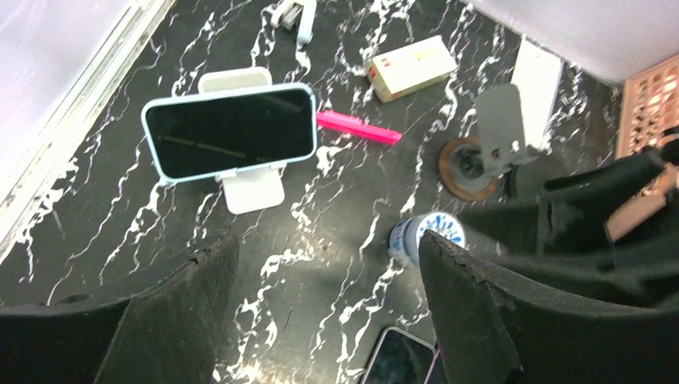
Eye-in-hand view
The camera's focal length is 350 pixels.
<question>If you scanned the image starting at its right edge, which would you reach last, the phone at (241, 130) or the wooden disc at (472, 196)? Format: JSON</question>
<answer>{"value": "the phone"}</answer>
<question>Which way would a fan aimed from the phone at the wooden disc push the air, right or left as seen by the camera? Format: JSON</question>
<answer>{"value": "right"}</answer>
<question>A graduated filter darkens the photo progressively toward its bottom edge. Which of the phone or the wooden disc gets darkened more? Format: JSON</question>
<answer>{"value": "the wooden disc"}</answer>
